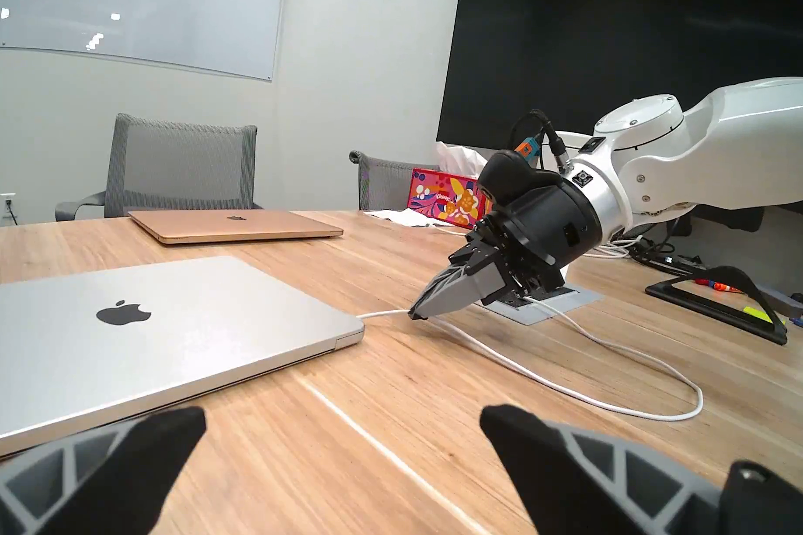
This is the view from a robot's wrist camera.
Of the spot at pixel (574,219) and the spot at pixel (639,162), the spot at pixel (574,219) is lower.
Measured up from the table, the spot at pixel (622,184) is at 15.9 cm.
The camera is 15.6 cm above the table.
